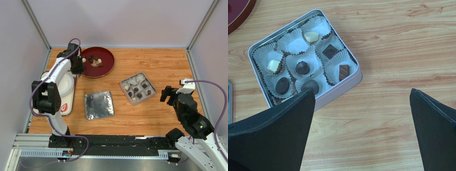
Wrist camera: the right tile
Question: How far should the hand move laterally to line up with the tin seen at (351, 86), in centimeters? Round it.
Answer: Approximately 2 cm left.

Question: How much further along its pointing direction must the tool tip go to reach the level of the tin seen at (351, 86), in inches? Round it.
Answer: Roughly 5 in.

